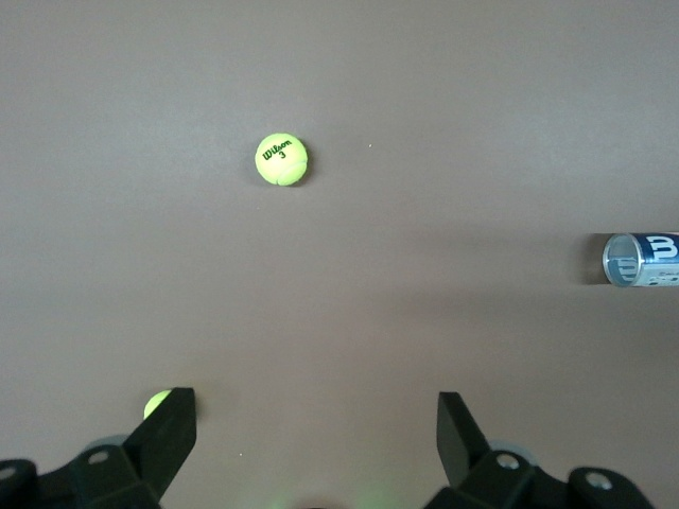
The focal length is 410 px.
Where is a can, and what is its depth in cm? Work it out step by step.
Pixel: (638, 259)
Endpoints: (640, 234), (641, 286)
Size in the image = √((641 − 640)² + (286 − 234)²) = 52 px
Physical size ≈ 6.9 cm
Distance from the camera = focal length × physical size ÷ size in the image = 410 × 6.9 ÷ 52 = 54.4 cm
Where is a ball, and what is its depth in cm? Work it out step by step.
Pixel: (281, 159)
Endpoints: (256, 159), (307, 159)
Size in the image = 307 − 256 = 51 px
Physical size ≈ 6.6 cm
Distance from the camera = focal length × physical size ÷ size in the image = 410 × 6.6 ÷ 51 = 53.1 cm
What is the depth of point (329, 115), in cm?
57.1
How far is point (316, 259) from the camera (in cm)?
60.7
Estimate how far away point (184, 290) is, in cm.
61.8
